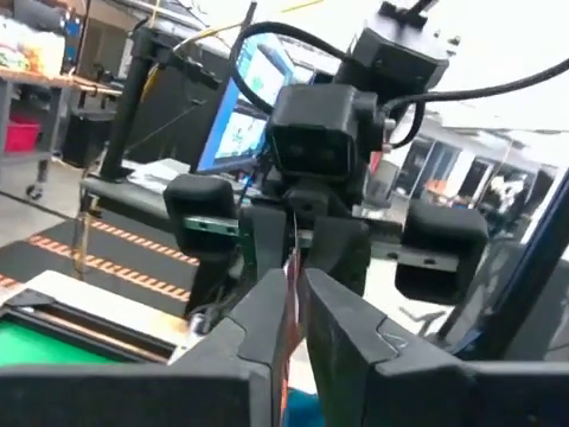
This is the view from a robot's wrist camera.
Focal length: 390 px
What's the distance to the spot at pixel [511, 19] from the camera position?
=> 3897 millimeters.
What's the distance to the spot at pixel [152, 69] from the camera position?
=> 953 millimeters.
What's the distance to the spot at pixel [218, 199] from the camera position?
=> 238 millimeters.
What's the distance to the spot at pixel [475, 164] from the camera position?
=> 4438 millimeters.
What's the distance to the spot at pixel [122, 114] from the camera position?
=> 954 millimeters.
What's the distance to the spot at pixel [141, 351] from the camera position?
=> 634 millimeters.
